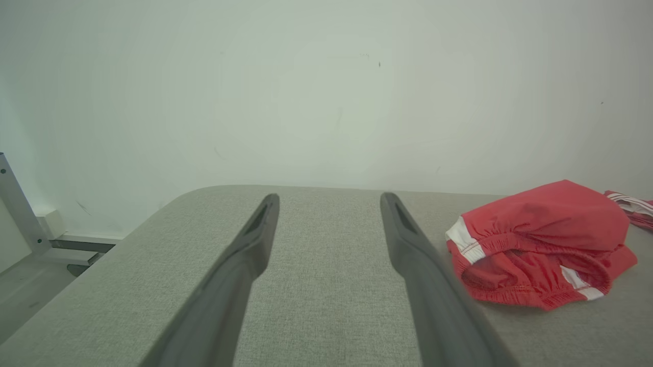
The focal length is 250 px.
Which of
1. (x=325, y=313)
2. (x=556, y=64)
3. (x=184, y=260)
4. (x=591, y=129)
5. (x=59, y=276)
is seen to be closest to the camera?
(x=325, y=313)

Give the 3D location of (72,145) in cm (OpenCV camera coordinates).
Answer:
(-70.1, -13.2, 64.6)

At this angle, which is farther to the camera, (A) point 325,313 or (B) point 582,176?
(B) point 582,176

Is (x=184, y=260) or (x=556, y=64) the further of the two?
(x=556, y=64)

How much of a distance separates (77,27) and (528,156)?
1.151m

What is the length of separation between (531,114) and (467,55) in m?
0.225

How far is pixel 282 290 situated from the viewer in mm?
261

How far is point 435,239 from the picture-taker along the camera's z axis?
335 mm

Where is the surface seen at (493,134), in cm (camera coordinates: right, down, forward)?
(41.8, -14.9, 61.0)

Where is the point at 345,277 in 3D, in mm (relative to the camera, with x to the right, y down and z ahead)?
(21, 94, 277)

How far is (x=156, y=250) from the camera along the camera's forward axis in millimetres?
330

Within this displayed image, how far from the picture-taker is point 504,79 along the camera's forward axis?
0.562m

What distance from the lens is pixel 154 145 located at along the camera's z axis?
2.103 feet

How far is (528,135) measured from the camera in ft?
1.997

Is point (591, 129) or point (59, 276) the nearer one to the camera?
point (591, 129)

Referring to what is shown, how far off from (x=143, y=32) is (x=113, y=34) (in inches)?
3.01

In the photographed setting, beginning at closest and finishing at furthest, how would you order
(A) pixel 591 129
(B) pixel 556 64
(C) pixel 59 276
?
(B) pixel 556 64, (A) pixel 591 129, (C) pixel 59 276

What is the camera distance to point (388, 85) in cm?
57.3

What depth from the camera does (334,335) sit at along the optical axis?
8.71 inches

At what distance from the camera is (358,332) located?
0.224 meters

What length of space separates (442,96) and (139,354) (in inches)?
26.92

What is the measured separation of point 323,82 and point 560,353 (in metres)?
0.587

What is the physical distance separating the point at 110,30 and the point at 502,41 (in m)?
0.891
